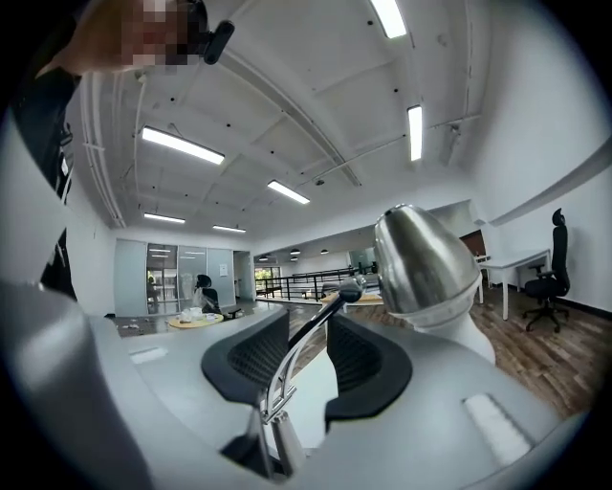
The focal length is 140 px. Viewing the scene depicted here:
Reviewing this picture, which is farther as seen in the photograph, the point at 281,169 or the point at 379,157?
the point at 281,169

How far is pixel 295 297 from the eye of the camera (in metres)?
5.023

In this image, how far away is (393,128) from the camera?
80.65 inches

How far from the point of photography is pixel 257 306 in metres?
4.370

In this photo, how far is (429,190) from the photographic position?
2785 mm

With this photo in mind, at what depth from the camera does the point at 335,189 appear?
4237 mm

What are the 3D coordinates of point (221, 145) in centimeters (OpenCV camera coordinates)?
(-175.3, -185.7, 228.3)

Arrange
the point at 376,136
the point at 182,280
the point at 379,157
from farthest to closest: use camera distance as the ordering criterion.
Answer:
the point at 182,280 → the point at 379,157 → the point at 376,136

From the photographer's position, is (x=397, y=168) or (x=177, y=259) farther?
(x=177, y=259)

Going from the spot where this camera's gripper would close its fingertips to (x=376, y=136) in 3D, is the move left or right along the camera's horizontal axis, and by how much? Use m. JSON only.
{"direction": "right", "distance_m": 1.282}

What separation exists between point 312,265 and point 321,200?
88.60 inches

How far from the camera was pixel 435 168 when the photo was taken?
2.694m

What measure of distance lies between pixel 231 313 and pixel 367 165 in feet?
13.265

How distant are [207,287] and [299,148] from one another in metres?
3.007

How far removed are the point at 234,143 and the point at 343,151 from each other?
2194 mm

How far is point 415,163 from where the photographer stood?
2.860m

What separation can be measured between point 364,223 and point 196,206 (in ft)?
18.090

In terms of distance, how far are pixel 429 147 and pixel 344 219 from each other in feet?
9.195

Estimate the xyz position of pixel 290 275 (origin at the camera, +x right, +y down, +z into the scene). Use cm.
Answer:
(-75.9, 134.5, 537.4)

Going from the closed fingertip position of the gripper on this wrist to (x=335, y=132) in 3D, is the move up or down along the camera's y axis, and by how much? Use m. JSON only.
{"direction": "up", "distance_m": 1.977}

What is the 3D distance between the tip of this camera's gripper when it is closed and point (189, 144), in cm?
239.0

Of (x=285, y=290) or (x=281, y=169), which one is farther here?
(x=285, y=290)

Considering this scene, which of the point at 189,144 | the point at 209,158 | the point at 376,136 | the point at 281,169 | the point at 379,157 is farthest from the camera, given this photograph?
the point at 281,169

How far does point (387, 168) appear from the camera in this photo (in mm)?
3202

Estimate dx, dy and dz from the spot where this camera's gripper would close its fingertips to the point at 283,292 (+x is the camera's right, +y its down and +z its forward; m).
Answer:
(-0.963, 1.863, 4.927)

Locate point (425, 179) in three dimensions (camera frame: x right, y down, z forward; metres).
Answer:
(2.846, -1.498, 2.856)

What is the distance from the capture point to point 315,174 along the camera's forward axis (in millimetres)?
3573
